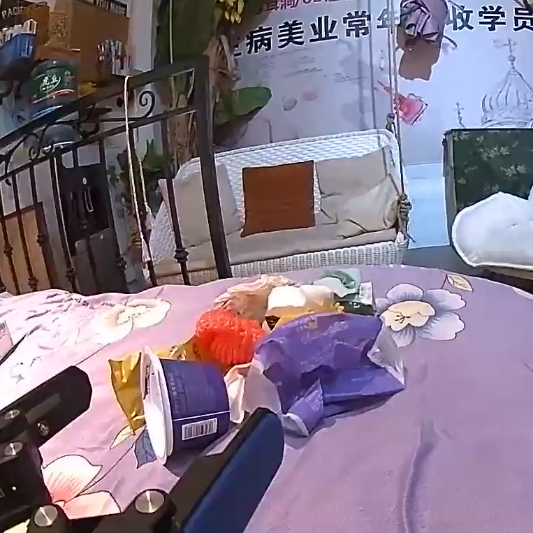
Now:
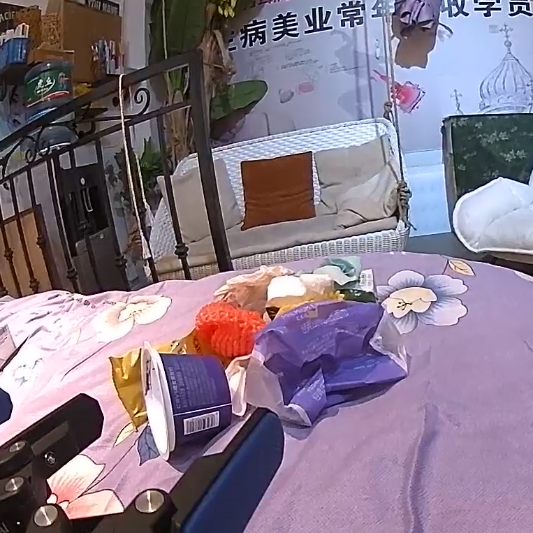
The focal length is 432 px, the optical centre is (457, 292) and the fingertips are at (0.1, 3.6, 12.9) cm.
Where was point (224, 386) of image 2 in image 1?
[223, 393]
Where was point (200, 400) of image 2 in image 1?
[198, 406]
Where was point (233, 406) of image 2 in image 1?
[231, 414]
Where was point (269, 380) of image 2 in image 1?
[268, 389]
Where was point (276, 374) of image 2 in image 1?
[275, 384]
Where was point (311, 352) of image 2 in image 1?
[310, 363]
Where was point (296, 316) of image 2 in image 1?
[296, 326]
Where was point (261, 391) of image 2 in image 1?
[259, 399]
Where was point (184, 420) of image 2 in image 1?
[182, 425]
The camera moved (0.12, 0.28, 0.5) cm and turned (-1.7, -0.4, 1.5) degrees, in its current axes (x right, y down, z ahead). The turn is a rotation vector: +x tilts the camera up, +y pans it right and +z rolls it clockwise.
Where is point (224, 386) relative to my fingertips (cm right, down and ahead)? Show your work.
In image 1: (223, 393)
Lens distortion: too large to triangulate
Depth by eye ≈ 28.7 cm
Right of the camera ≈ -17.7 cm
Down from the camera ≈ 7.1 cm
From the fingertips = (right, down, depth) − fingertips = (-17.7, 7.1, 28.7) − (0.1, 3.6, 12.9) = (-17.8, 3.5, 15.8) cm
Between the fingers? no
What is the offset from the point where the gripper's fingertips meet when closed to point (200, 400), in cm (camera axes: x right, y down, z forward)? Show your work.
In image 1: (198, 406)
Lens distortion: too large to triangulate
Depth by eye ≈ 26.5 cm
Right of the camera ≈ -18.7 cm
Down from the camera ≈ 7.8 cm
From the fingertips = (right, down, depth) − fingertips = (-18.7, 7.8, 26.5) − (0.1, 3.6, 12.9) = (-18.8, 4.2, 13.6) cm
Between the fingers? no
